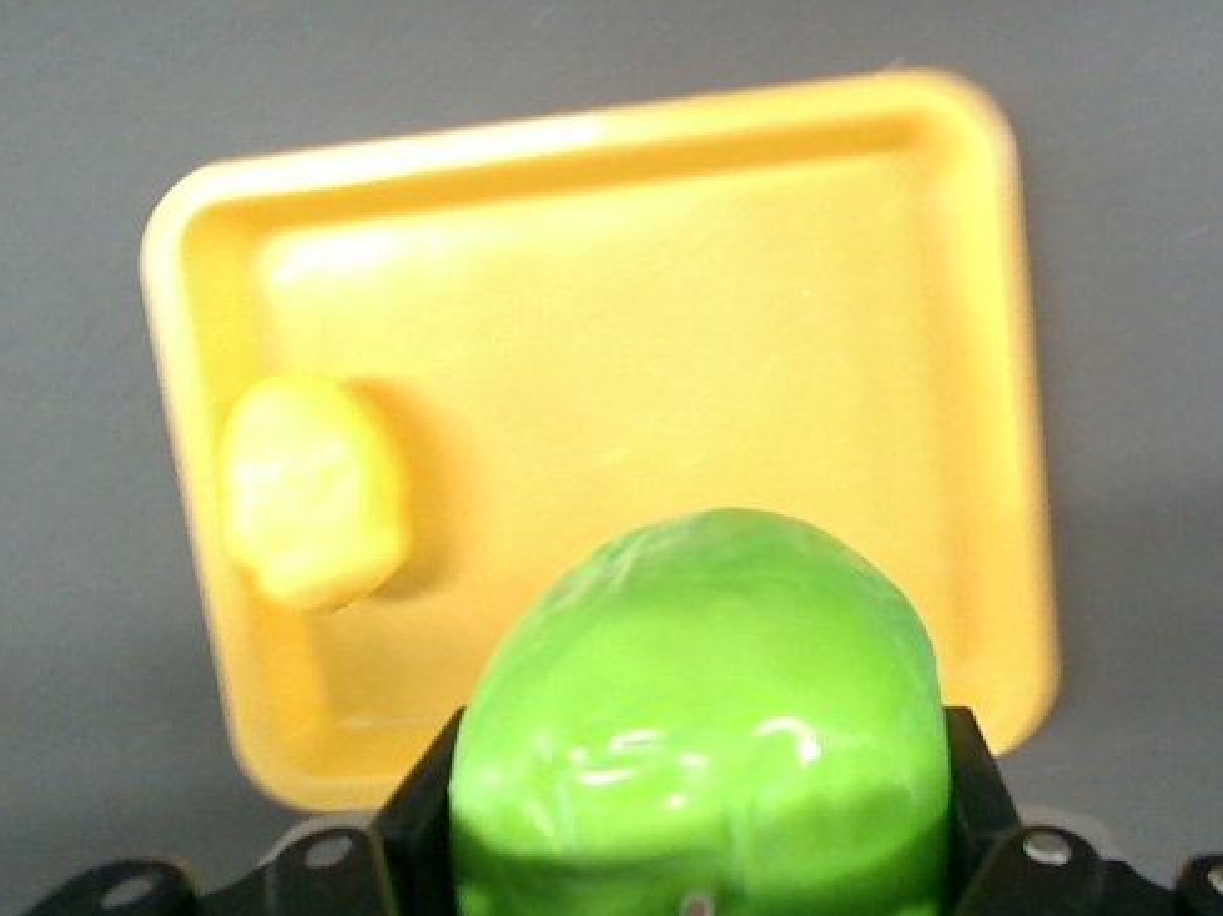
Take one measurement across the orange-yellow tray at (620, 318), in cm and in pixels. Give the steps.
Real size ~ 33.0 cm
Edge pixels: (182, 482), (1035, 402)
Size in the image = sqrt((1035 - 182)**2 + (482 - 402)**2) = 857 px
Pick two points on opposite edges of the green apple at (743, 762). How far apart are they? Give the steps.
Real size ~ 6.8 cm
Edge pixels: (455, 762), (947, 762)
Size in the image = 947 - 455 = 492 px
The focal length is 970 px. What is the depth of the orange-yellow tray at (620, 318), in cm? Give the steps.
Distance = focal length * real size / size in the image = 970 * 33.0 / 857 = 37.4 cm
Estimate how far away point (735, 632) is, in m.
0.13
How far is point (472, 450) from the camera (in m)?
0.40
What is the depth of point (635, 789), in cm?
12.0
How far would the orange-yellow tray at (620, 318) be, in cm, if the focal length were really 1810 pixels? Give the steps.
Distance = focal length * real size / size in the image = 1810 * 33.0 / 857 = 69.7 cm
